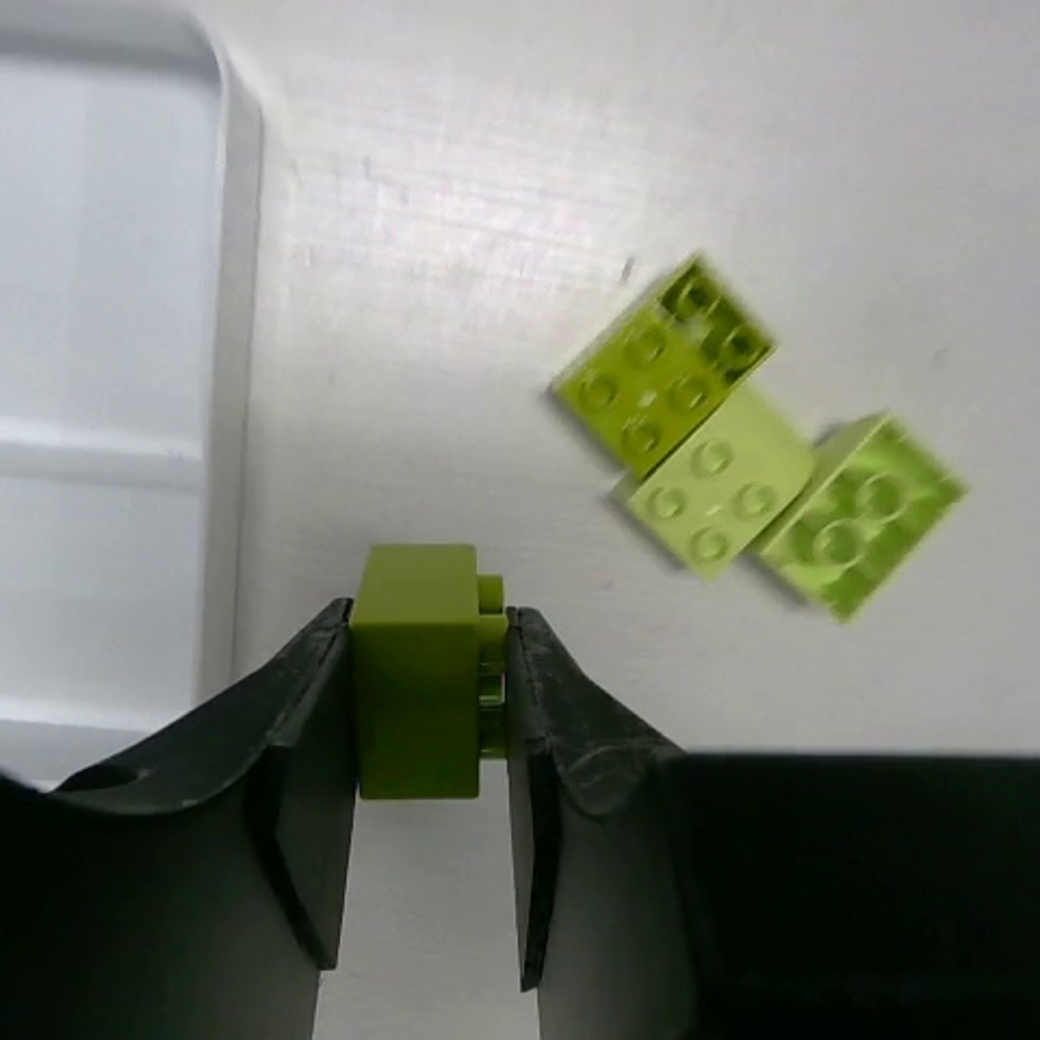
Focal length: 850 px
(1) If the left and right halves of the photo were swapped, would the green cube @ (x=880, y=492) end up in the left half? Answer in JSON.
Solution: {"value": "yes"}
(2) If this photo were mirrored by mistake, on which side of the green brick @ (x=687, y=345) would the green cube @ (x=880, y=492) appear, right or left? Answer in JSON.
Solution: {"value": "left"}
